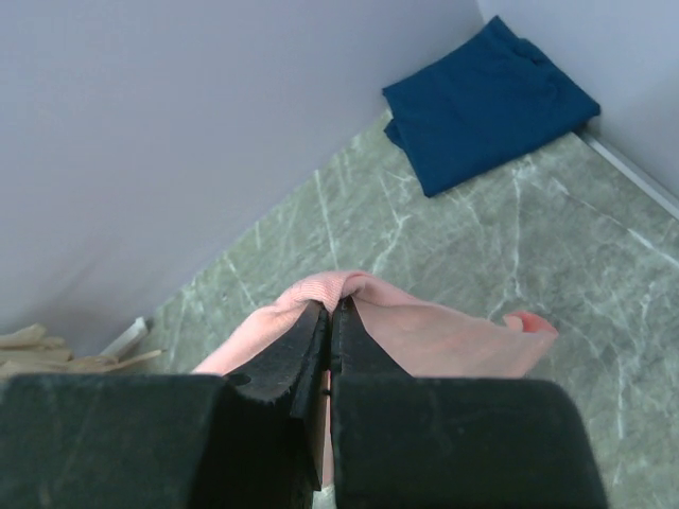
The estimated depth of the surface at (445, 205) from the camera is 60 cm.
Measured in 3D, the distance from the surface at (445, 205) to the surface at (552, 283) is 18 cm.
Measured from the camera, the surface at (433, 183) sits behind the surface at (552, 283) by 9 cm.
Of the two, the surface at (141, 285) and the surface at (376, 221), the one nearest the camera is the surface at (376, 221).
In camera coordinates, the surface at (538, 139) has a depth of 54 cm.
Taking depth into account, the surface at (141, 285) and the surface at (433, 183) are 58 cm apart.
The image puts the surface at (663, 58) at a depth of 37 cm.
